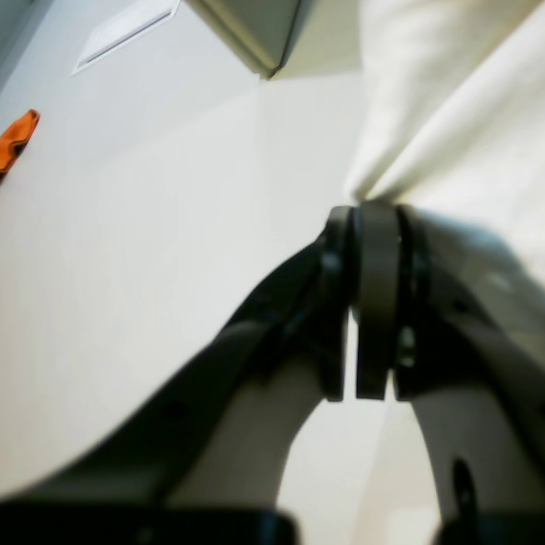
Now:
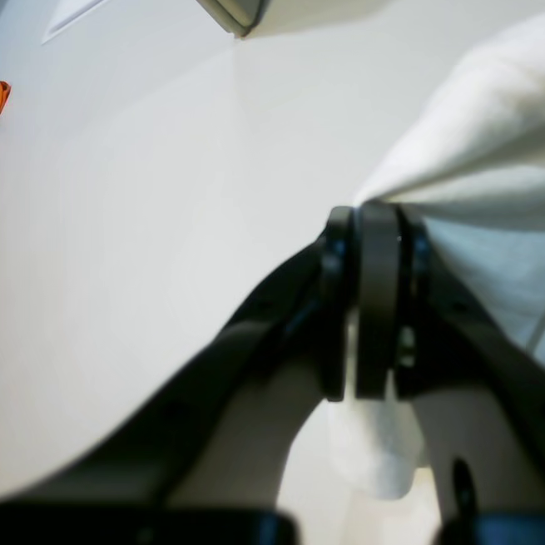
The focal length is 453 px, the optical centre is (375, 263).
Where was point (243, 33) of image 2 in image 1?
[268, 75]
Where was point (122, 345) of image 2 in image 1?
[148, 366]
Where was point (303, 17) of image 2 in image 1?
[325, 62]
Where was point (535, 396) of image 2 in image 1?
on the gripper
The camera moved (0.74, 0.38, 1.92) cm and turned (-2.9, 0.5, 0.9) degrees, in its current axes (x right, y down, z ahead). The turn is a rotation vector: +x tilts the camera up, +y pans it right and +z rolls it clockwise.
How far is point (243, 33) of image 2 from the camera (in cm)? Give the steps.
Same point in image 1: (268, 75)
Lens distortion: small
Corrected for the turn = (268, 75) rotated by (2.9, -0.5, -0.9) degrees = (258, 49)
Disparity in y = 49 − 33 = 16 px
Pixels from centre = 49 − 263 = -214 px
Depth = (focal length × move down − pixels from centre × move ahead) / disparity = (453 × 0.38 − (-214) × 1.92) / 16 = (172.14 − (-410.88)) / 16 = 583.02 / 16 = 36.4 cm
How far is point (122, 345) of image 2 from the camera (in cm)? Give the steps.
Same point in image 1: (148, 366)
Lens distortion: small
Corrected for the turn = (148, 366) rotated by (2.9, -0.5, -0.9) degrees = (147, 346)
Disparity in x = 147 − 122 = 25 px
Pixels from centre = 147 − 375 = -228 px
Depth = (focal length × move right − pixels from centre × move ahead) / disparity = (453 × 0.74 − (-228) × 1.92) / 25 = (335.22 − (-437.76)) / 25 = 772.98 / 25 = 30.9 cm
